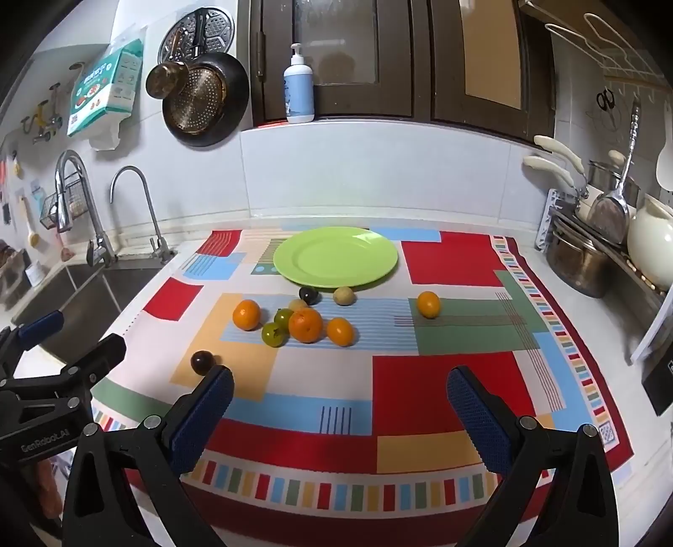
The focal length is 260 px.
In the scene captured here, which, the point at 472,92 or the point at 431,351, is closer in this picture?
the point at 431,351

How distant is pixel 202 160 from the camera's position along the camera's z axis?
483 mm

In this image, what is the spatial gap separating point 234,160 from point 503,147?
0.592 metres

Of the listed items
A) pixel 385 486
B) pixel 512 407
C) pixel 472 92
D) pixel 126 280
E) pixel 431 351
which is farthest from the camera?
pixel 126 280

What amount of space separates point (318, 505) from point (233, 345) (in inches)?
8.52

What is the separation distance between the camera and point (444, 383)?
253mm

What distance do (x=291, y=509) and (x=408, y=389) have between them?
16.6cm

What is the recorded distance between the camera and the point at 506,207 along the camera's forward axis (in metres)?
0.497

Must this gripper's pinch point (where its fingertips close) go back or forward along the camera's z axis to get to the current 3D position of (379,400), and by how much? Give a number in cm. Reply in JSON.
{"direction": "forward", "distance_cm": 11.4}

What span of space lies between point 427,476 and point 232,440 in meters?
0.182

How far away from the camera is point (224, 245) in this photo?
0.532m

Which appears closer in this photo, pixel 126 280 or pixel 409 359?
pixel 409 359

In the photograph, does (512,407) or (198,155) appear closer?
(512,407)

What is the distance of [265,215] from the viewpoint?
56.2cm

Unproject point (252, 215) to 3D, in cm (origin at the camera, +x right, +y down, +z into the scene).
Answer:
(-20.6, -17.3, 56.4)

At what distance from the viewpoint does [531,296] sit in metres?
0.371

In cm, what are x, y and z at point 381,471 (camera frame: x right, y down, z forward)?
(3.6, 15.6, 18.2)

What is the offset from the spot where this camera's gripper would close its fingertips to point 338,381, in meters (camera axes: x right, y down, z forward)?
(-0.003, 0.061, 0.135)

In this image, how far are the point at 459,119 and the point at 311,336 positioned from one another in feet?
1.823

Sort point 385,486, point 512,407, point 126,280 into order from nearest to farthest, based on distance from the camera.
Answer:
point 385,486
point 512,407
point 126,280

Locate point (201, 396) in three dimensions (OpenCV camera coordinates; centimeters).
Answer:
(-5.0, 3.9, 7.8)

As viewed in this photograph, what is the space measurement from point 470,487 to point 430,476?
0.133 feet

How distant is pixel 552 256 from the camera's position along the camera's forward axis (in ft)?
1.460

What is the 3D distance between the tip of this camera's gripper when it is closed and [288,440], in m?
0.139

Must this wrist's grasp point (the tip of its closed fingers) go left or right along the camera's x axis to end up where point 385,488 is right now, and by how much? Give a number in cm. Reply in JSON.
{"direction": "right", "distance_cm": 3.7}

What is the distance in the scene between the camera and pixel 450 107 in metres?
0.436

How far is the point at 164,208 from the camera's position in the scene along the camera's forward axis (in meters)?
0.559
